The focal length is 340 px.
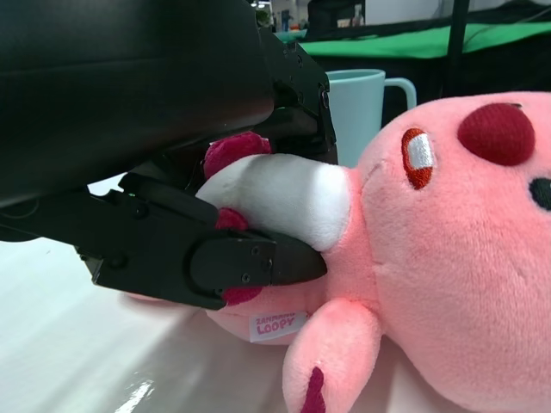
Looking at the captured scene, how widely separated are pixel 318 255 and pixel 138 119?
0.242ft

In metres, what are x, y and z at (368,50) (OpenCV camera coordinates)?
(0.195, -0.347, 0.753)

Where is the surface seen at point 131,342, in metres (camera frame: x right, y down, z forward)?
(-0.076, 0.070, 0.173)

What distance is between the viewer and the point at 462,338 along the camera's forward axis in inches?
3.59

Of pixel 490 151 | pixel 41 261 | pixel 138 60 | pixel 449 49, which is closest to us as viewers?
pixel 138 60

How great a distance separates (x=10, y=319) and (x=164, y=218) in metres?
0.18

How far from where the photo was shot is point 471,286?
0.09 m

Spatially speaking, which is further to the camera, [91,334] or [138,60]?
[91,334]

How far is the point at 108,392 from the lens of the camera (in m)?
0.15

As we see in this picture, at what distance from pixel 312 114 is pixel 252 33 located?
0.05 meters

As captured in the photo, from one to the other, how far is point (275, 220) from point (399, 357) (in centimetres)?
9.3

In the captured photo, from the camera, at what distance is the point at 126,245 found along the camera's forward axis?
0.263ft

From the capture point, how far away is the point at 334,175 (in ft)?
0.38

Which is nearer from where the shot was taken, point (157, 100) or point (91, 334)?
point (157, 100)

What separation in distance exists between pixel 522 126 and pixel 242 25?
73 millimetres

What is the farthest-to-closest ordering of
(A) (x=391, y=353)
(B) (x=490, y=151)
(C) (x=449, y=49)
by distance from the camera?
(C) (x=449, y=49) > (A) (x=391, y=353) > (B) (x=490, y=151)

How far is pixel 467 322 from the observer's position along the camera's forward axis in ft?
0.29

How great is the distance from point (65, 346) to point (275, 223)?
141 mm

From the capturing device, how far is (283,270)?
10.6 cm

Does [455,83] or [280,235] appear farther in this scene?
[455,83]

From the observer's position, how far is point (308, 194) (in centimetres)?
11.3

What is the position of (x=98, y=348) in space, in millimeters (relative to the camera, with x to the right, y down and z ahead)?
(-92, 72, 171)

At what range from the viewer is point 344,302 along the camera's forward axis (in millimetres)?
115
